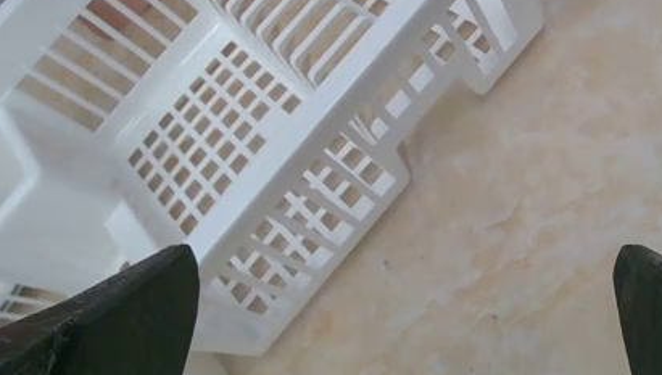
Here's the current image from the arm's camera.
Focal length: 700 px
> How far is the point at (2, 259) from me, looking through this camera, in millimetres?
510 mm
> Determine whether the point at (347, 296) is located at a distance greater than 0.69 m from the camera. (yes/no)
no
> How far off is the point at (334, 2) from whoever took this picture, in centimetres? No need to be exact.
55 cm
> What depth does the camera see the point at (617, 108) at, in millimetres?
410 mm
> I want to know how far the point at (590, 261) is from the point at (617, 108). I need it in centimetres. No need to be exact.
10 cm
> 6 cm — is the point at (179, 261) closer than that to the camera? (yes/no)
no
